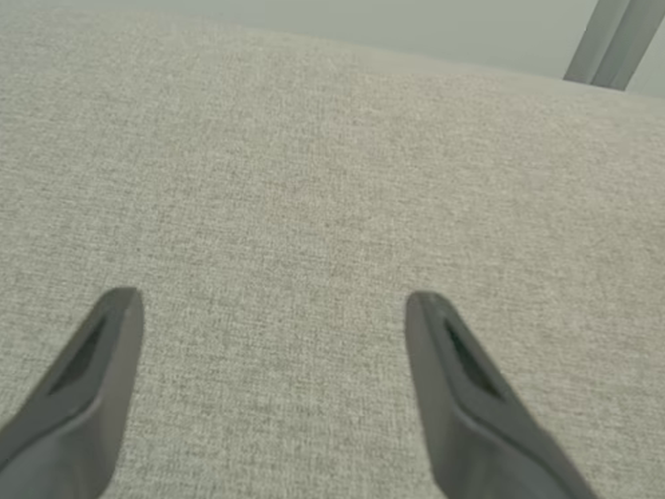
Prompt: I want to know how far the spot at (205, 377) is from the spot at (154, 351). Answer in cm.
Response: 1.8

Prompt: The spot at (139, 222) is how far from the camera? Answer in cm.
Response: 22.4

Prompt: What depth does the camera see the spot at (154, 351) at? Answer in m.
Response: 0.185

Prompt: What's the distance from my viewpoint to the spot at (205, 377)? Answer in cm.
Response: 18.2

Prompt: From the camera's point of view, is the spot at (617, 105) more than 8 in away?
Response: Yes.

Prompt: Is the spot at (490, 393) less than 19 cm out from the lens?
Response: Yes.

